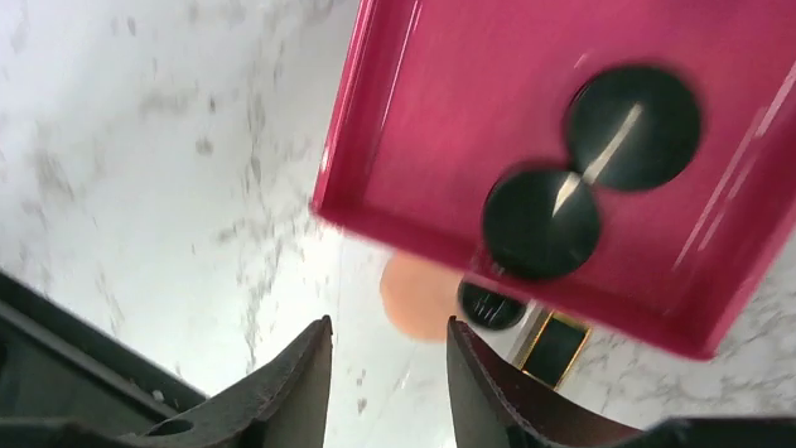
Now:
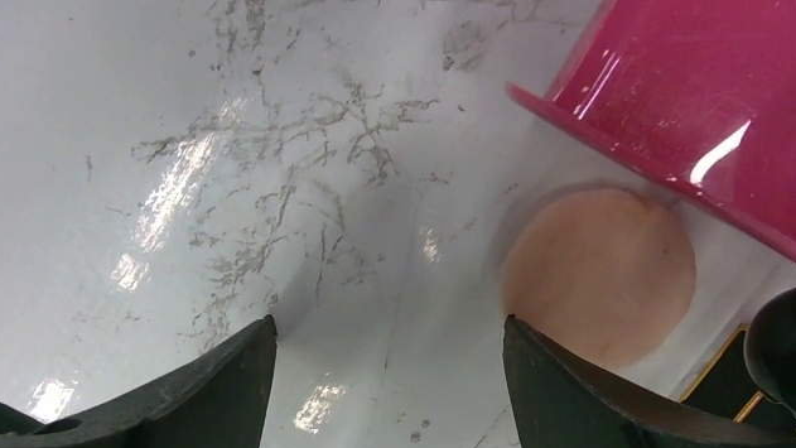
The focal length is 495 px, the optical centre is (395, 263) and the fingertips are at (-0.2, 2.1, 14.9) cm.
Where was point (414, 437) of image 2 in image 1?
[358, 382]
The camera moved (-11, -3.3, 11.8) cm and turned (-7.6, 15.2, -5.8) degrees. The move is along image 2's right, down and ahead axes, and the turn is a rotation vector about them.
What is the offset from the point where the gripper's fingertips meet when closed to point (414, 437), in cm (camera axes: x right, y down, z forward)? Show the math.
In image 1: (358, 382)
Lens distortion: small
With the camera's turn undone = (358, 382) rotated by (7.6, -15.2, 5.8) degrees = (213, 308)
Shift in x = 213 - 414 = -201 px
Pixels from centre = 213 - 395 = -182 px
Depth = (focal length * move right - pixels from centre * move ahead) / shift = (495 * (-11) - (-182) * 11.8) / (-201) = (-5445 - (-2147.6)) / (-201) = -3297.4 / (-201) = 16.4 cm
Right of the camera = (x - centre x) * depth / focal length = (414 - 395) * 16.4 / 495 = 0.6 cm
Down from the camera = (y - centre y) * depth / focal length = (437 - 263) * 16.4 / 495 = 5.8 cm
Offset = (right, down, depth) - fingertips = (0.6, 5.8, 16.4) - (-0.2, 2.1, 14.9) = (0.8, 3.7, 1.5) cm
Is that point where the fingertips would close? no
